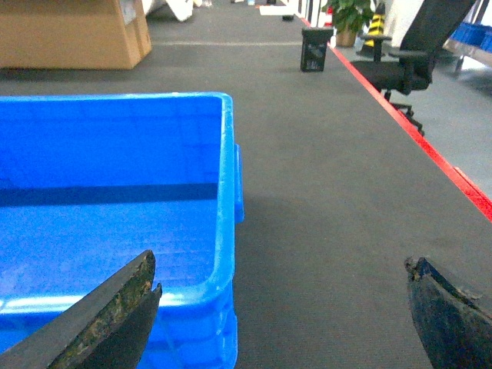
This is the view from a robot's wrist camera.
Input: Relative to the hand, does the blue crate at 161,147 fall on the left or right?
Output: Left.
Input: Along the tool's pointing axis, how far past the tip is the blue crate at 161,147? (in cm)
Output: Approximately 37.4 cm.
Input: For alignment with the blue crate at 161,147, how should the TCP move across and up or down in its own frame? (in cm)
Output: 15.6 cm to the left, 11.5 cm down.
